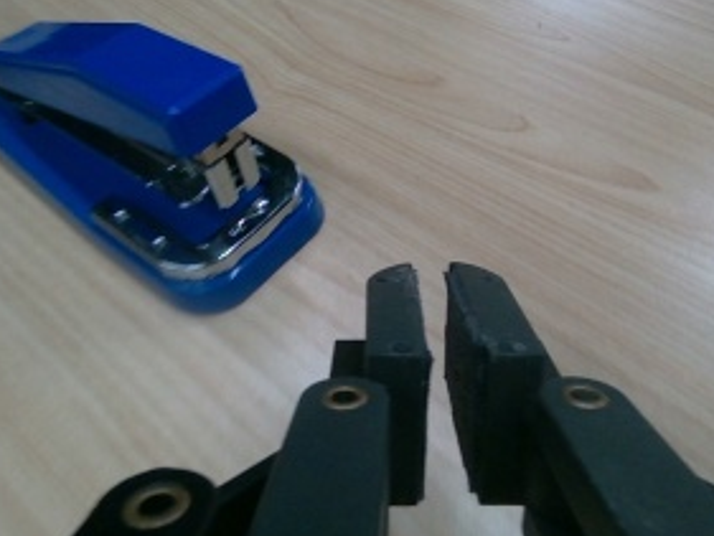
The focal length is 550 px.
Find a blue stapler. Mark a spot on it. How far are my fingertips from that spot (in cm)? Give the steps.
Where the fingertips would meet: pixel (430, 326), depth ≈ 11.2 cm
Blue stapler: pixel (113, 110), depth ≈ 13.6 cm
Forward = object depth − fingertip depth = 13.6 − 11.2 = 2.4 cm
Right of the fingertips ≈ -7.7 cm
Down from the fingertips ≈ -5.2 cm
Total distance = √(forward² + right² + down²) = √(2.4² + (-7.7)² + (-5.2)²) = 9.6 cm
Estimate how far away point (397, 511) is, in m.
0.128
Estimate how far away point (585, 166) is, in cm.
19.2
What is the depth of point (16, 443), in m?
0.139
